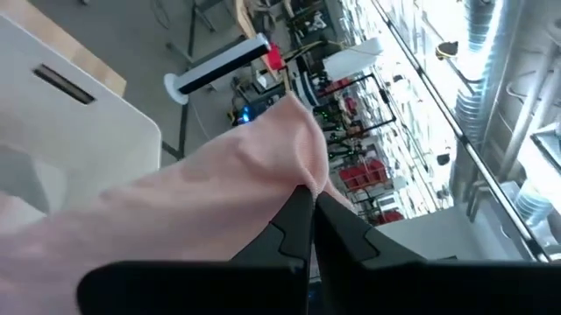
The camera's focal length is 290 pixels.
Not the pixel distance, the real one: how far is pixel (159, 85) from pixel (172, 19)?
Around 1.00 m

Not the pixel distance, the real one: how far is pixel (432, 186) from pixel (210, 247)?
Around 5.06 m

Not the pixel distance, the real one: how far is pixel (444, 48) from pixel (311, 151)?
Around 4.35 m

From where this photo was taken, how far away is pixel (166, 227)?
Around 0.15 m

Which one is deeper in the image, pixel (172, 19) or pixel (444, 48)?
Pixel (444, 48)

